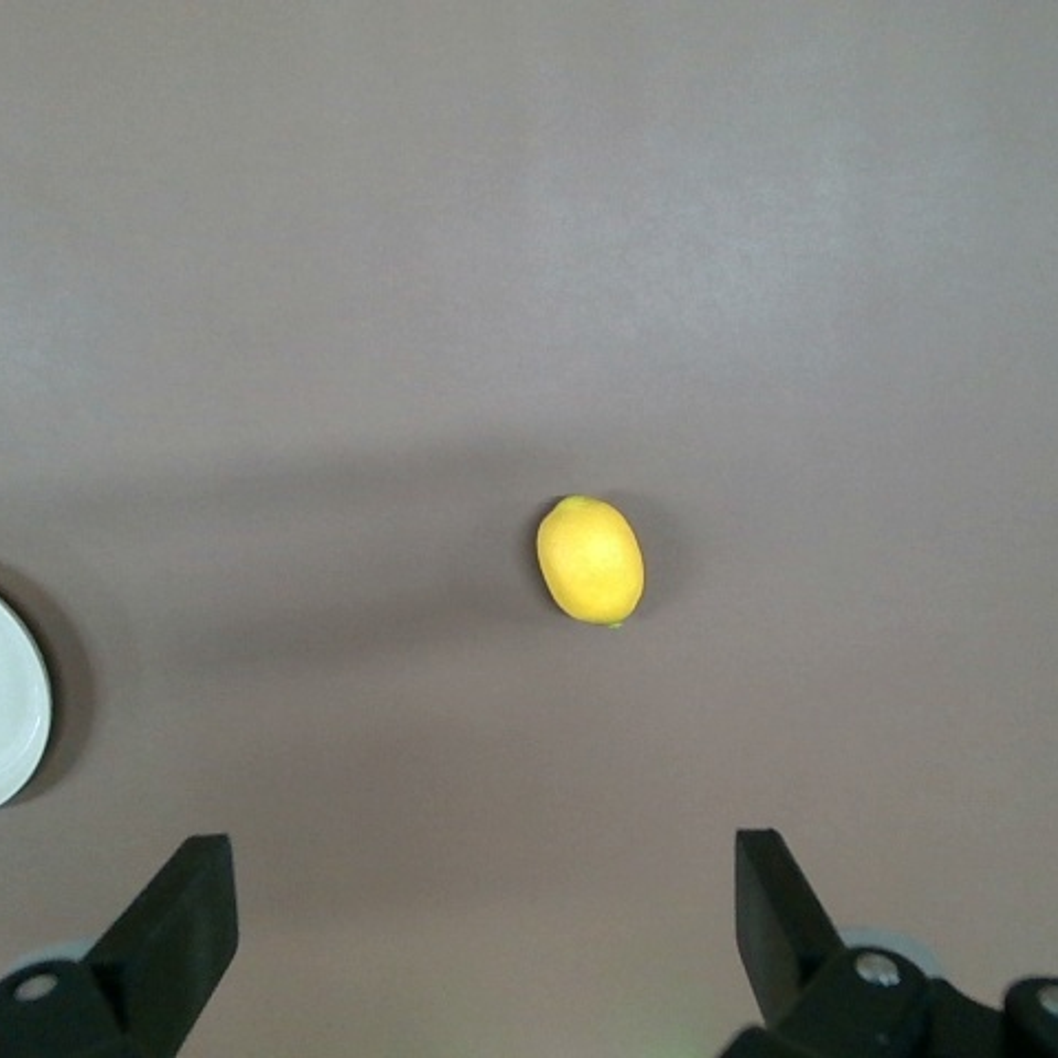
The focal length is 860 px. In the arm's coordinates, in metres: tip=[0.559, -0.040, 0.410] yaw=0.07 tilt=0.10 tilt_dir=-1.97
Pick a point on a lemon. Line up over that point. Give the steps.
Lemon: at (589, 552)
Spot straight below the gripper: (547, 496)
Offset right in the picture: about 0.027 m
Offset up in the picture: about -0.026 m
Picture right, in the arm's axes = (cos(yaw), sin(yaw)) = (cos(0.07), sin(0.07)) = (0.998, 0.070)
Picture up, in the arm's axes = (-sin(yaw), cos(yaw)) = (-0.070, 0.998)
Move = offset right * picture right + offset up * picture up = 0.027 * (0.998, 0.070) + (-0.026) * (-0.070, 0.998) = (0.029, -0.024) m
Target = tip + move = (0.559, -0.040) + (0.029, -0.024) = (0.588, -0.064) m
Length of the move = sqrt(0.029^2 + (-0.024)^2) = 0.038 m
Lined up before the move (within 0.02 m)? 0.038 >= 0.02, so no
